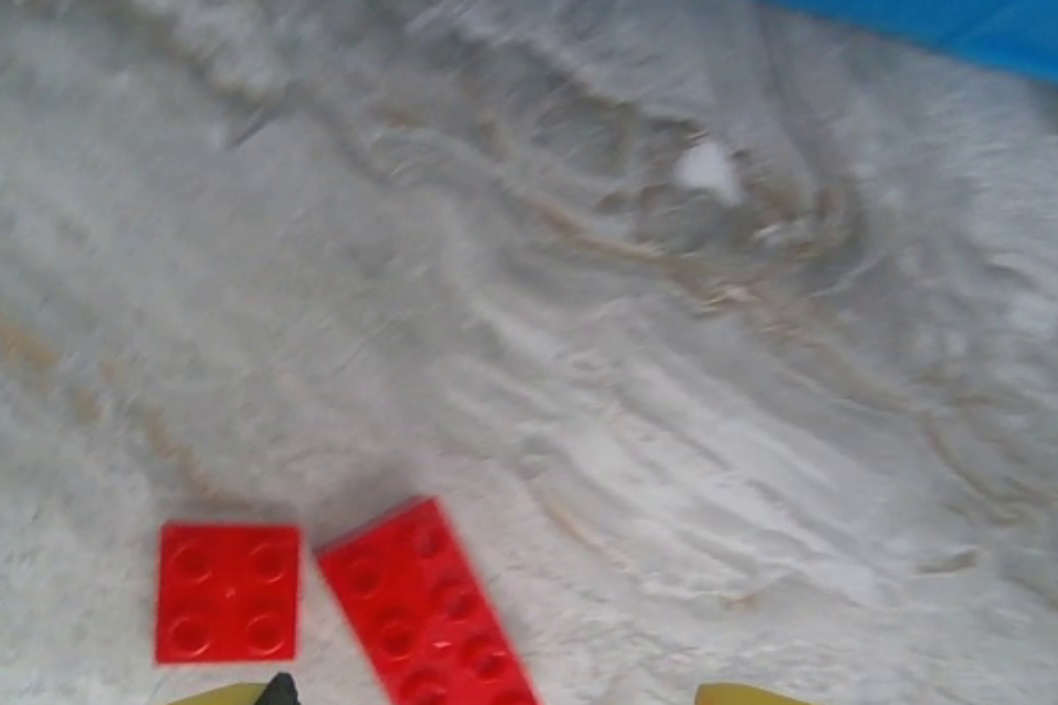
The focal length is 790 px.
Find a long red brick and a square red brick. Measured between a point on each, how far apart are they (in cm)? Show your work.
Long red brick: pixel (434, 642), depth: about 18.3 cm
Square red brick: pixel (230, 592), depth: about 17.5 cm
Offset in the image plane: about 4.7 cm
Depth offset = 18.3 - 17.5 = 0.8 cm
Total distance = sqrt(offset in the image plane^2 + depth offset^2) = sqrt(4.7^2 + 0.8^2) = 4.8 cm
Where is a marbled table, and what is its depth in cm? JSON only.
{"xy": [769, 372], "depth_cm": 23.5}
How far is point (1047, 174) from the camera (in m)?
0.271
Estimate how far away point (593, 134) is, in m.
0.220
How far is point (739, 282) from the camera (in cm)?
23.3
